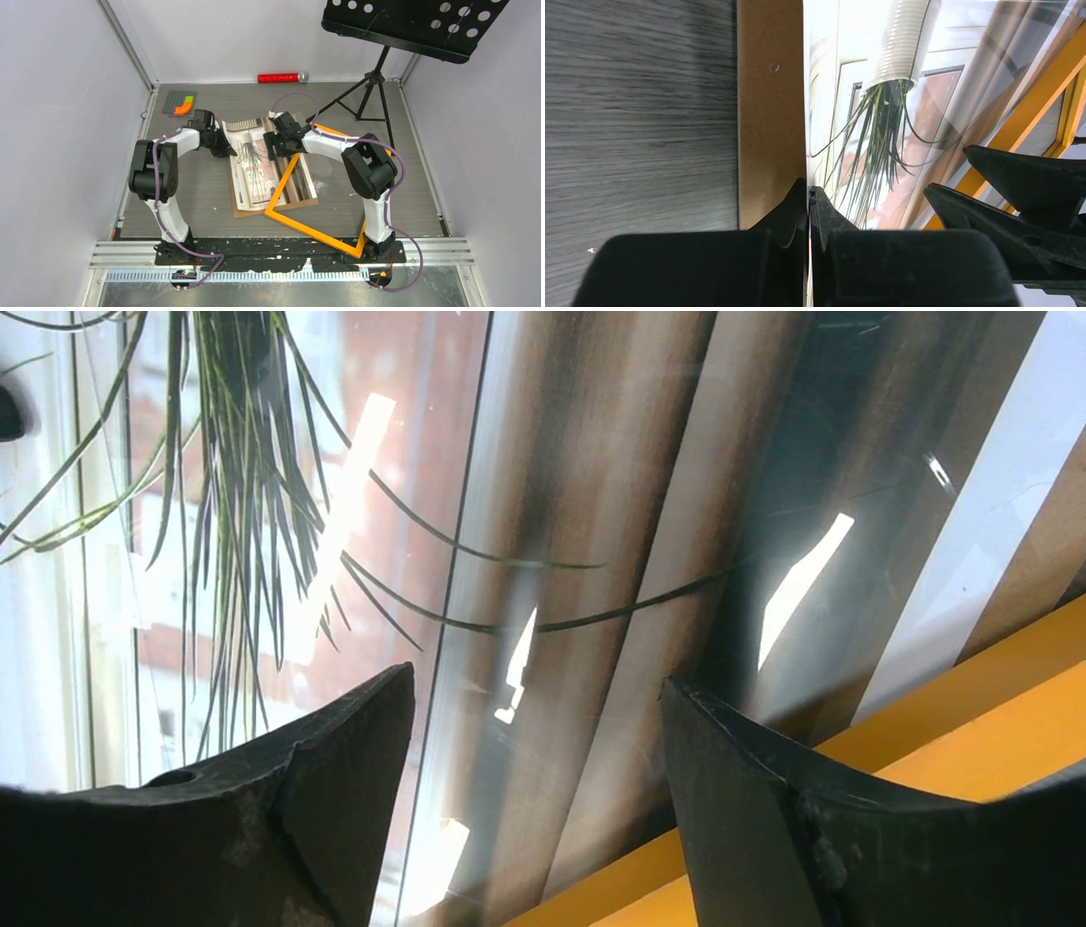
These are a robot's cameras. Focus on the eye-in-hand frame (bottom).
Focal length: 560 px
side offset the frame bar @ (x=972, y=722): right: 98 millimeters
